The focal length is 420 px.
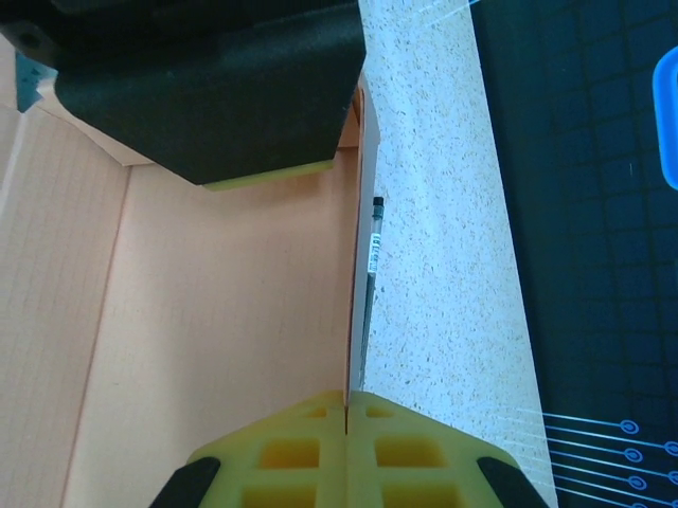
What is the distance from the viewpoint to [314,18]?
0.202 feet

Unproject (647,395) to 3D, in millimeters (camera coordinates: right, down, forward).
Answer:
(337, 150, 450)

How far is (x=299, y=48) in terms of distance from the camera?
0.06 metres

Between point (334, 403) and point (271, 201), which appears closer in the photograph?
point (334, 403)

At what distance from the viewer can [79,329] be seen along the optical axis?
0.14 m

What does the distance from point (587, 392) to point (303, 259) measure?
502mm

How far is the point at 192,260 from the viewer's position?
0.441 ft

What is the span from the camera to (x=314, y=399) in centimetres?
8.5

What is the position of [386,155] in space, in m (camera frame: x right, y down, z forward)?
(0.033, -0.074, 0.299)

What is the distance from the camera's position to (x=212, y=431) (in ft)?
0.41

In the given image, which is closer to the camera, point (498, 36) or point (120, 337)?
point (120, 337)

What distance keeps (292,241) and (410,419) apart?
0.218 ft

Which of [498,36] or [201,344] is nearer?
[201,344]

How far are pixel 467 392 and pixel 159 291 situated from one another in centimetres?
30.5

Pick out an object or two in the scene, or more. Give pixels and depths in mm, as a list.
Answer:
- paper box [224,316]: 128 mm

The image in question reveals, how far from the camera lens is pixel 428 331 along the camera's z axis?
1.063 ft

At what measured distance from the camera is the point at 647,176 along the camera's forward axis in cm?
39.8

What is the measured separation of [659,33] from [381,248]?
329 mm
